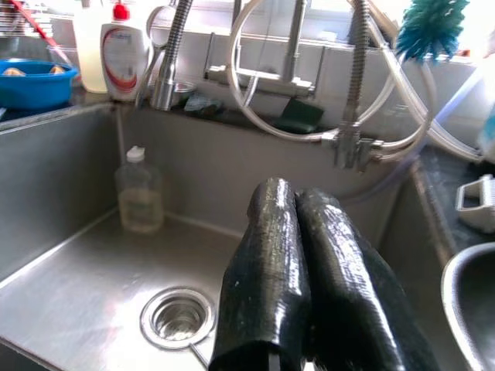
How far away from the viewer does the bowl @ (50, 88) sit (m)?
around 0.481 meters
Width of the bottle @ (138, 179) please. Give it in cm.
around 7.9 centimeters
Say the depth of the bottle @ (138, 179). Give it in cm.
around 56.3 centimeters
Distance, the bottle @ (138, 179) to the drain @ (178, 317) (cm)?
around 25.0 centimeters
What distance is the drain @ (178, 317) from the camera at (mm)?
around 462 millimeters
